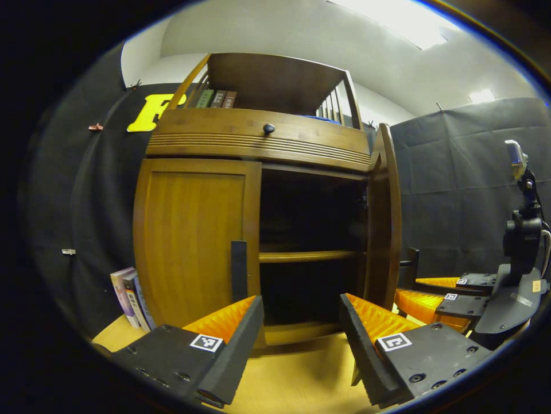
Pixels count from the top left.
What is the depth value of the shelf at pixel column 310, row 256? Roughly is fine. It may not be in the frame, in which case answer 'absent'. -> Roughly 386 mm.
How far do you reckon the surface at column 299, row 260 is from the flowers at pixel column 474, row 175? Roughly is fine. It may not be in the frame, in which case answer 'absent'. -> absent
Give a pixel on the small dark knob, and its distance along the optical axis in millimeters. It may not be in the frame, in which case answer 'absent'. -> column 268, row 128, 376 mm
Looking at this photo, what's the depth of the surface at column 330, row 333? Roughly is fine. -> Depth: 389 mm.
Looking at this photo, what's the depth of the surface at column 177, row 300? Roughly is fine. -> It's about 315 mm away.
